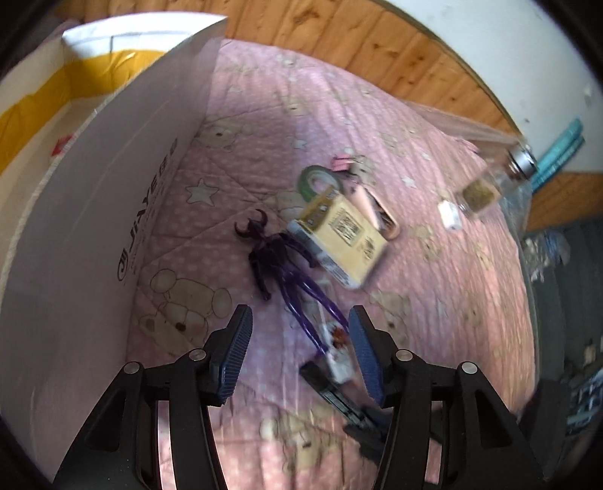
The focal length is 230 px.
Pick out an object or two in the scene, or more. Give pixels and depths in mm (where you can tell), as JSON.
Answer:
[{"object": "green tape roll", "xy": [319, 181], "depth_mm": 231}, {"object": "tan carton", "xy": [343, 237], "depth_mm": 180}, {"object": "jar", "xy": [490, 185], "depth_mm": 304}, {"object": "white box", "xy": [94, 210]}]

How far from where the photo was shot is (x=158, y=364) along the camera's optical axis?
0.384 ft

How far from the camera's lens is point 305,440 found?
12.8cm

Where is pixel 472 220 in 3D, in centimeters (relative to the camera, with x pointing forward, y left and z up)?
(36.0, -33.9, 5.8)

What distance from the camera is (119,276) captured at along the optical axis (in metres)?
0.095

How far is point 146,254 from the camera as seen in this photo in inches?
5.62

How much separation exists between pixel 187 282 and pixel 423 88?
66.8 cm

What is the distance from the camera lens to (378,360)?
0.073 metres

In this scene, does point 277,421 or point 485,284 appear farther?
point 485,284

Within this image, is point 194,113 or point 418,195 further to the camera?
point 418,195

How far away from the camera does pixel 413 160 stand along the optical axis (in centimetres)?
34.6

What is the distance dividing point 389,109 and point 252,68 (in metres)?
0.301

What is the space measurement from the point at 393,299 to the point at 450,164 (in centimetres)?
41.8

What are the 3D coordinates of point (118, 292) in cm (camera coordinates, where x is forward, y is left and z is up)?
(9.6, 9.6, -2.3)

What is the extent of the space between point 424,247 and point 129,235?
0.960ft

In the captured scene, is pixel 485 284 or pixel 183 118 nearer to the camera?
pixel 183 118

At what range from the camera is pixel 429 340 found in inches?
8.09

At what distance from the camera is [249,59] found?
1.026ft
